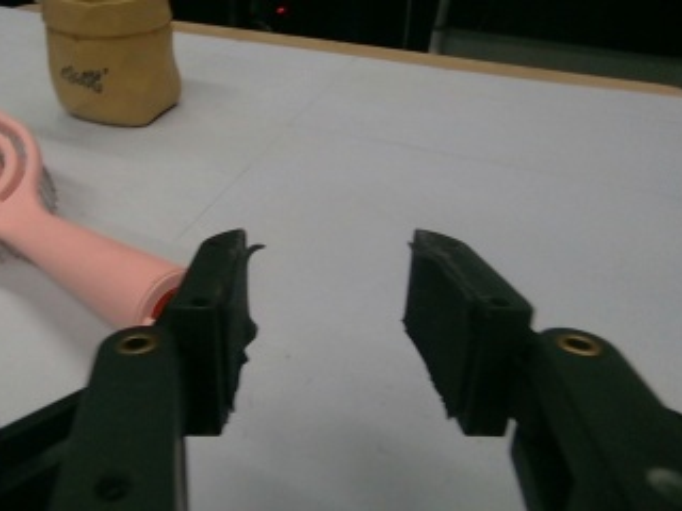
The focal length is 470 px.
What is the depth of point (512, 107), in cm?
33.0
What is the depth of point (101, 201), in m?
0.244
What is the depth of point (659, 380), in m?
0.161
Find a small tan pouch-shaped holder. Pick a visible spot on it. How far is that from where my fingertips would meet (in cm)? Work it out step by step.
Where the fingertips would meet: at (327, 282), depth ≈ 11.2 cm
Small tan pouch-shaped holder: at (111, 60), depth ≈ 28.0 cm
Ahead = object depth - fingertip depth = 28.0 - 11.2 = 16.8 cm
Right of the fingertips ≈ -11.8 cm
Down from the fingertips ≈ -12.5 cm
Distance = √(ahead² + right² + down²) = √(16.8² + (-11.8)² + (-12.5)²) = 24.0 cm
